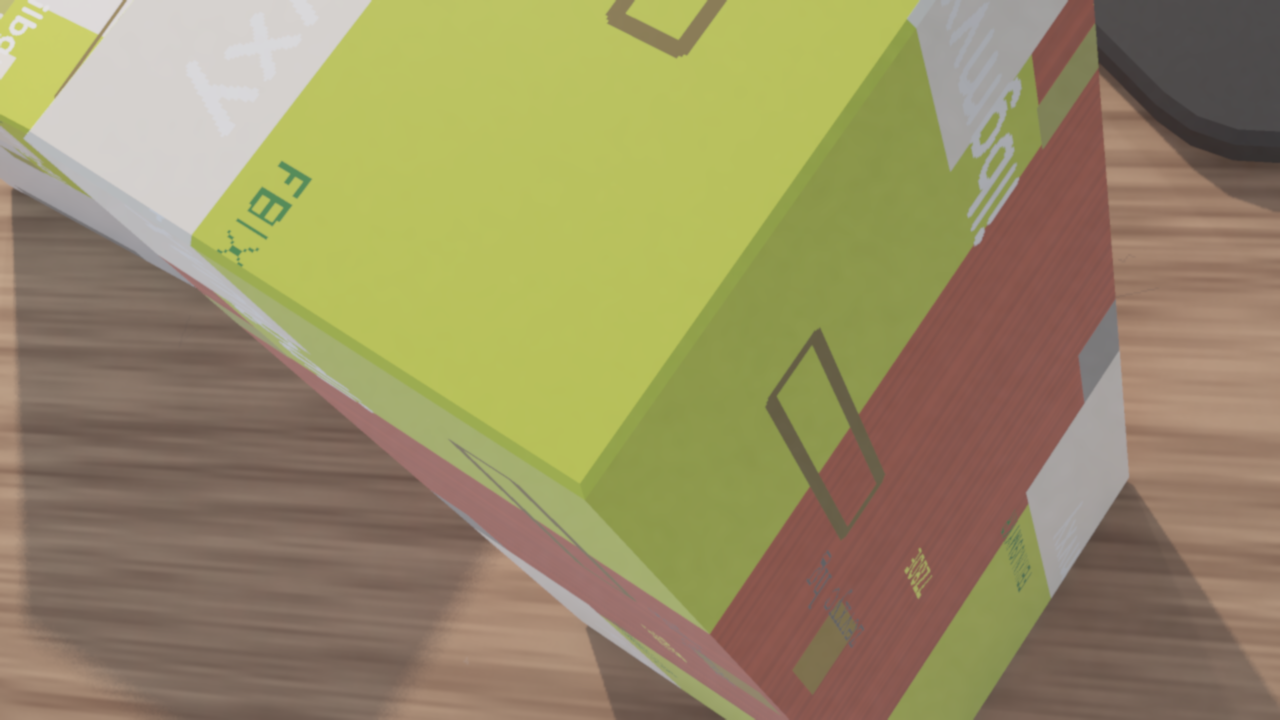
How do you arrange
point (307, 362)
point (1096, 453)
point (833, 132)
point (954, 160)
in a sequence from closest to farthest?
point (833, 132) → point (954, 160) → point (307, 362) → point (1096, 453)

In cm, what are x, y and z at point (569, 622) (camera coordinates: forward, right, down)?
(33.8, -1.3, 4.7)

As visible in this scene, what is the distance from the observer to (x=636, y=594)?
19.8cm

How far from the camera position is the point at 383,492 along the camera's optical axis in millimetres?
357

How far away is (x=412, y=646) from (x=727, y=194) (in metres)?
0.209

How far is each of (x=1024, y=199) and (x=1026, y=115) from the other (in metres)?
0.015

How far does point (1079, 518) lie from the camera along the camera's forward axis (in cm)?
30.4

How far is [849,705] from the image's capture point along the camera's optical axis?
0.242 m

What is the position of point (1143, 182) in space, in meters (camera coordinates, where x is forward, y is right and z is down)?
(0.341, 0.091, -0.032)

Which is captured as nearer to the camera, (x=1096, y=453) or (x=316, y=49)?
(x=316, y=49)

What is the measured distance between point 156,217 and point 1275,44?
0.233 meters

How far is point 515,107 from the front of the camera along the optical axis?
160mm

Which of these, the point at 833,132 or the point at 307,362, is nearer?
the point at 833,132

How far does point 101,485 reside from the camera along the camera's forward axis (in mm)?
374

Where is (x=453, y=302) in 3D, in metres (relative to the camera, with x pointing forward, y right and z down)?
(0.154, -0.015, -0.005)

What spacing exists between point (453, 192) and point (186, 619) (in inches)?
8.71

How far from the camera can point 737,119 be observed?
15.4 centimetres

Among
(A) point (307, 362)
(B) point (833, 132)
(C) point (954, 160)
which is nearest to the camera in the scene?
(B) point (833, 132)

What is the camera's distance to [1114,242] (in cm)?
33.8

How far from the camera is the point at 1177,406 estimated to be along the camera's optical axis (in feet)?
1.063

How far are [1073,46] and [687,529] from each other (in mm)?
64

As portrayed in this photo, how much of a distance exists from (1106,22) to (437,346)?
0.224 metres
